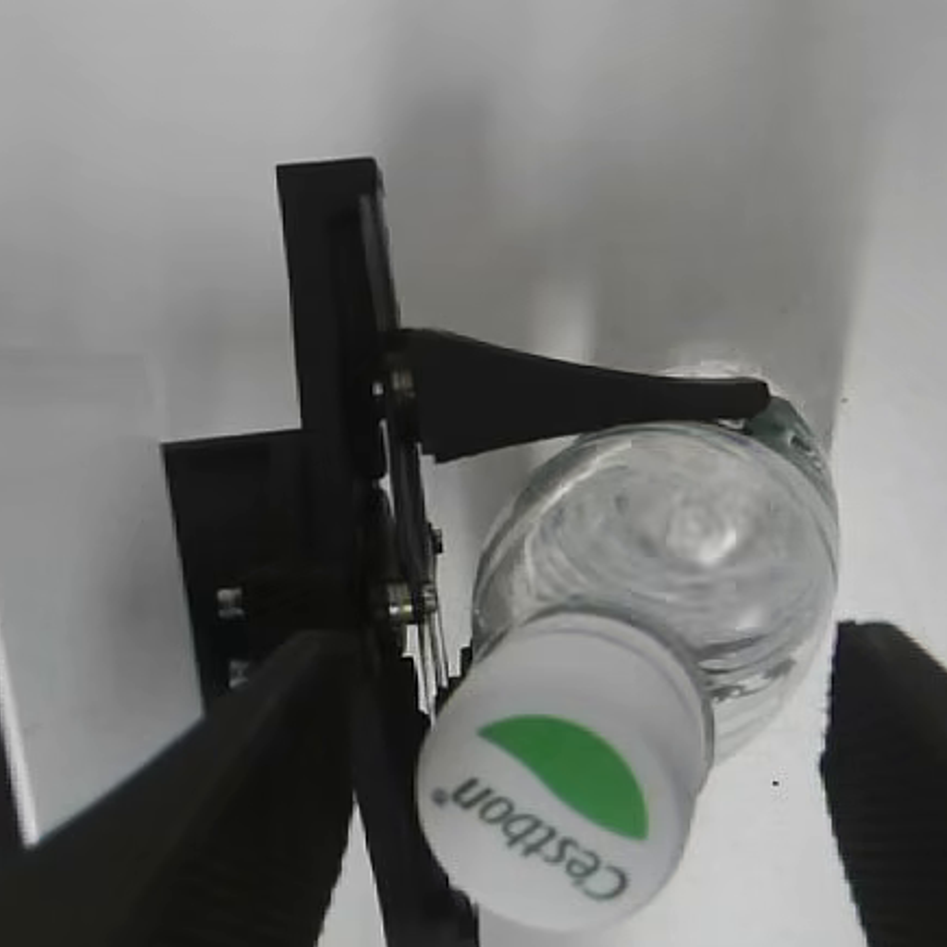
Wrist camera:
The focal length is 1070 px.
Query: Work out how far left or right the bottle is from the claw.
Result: About 1 centimetre right, I think.
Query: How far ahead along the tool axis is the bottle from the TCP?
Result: 5 centimetres more.
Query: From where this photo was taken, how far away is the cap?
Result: Approximately 11 centimetres.
